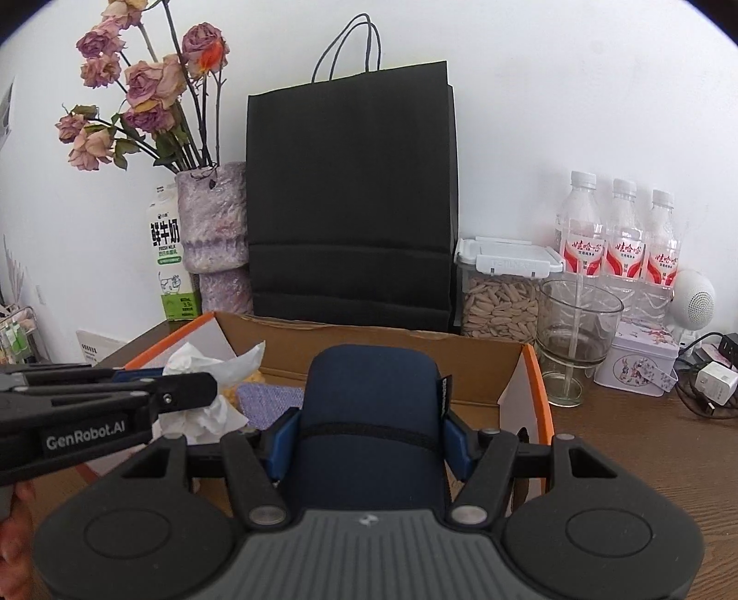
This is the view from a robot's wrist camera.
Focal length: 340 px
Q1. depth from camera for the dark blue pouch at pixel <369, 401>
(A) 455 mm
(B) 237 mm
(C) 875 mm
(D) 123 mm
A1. D

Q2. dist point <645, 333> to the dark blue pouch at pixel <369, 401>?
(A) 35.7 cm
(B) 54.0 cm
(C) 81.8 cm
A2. A

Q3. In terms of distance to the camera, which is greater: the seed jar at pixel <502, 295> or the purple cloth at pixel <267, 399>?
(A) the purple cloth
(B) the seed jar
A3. B

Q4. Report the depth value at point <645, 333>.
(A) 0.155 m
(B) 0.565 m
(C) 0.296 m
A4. C

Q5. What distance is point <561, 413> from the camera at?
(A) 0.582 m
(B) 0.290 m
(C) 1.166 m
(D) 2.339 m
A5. B

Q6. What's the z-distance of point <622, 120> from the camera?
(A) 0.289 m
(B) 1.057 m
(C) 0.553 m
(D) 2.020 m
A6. A

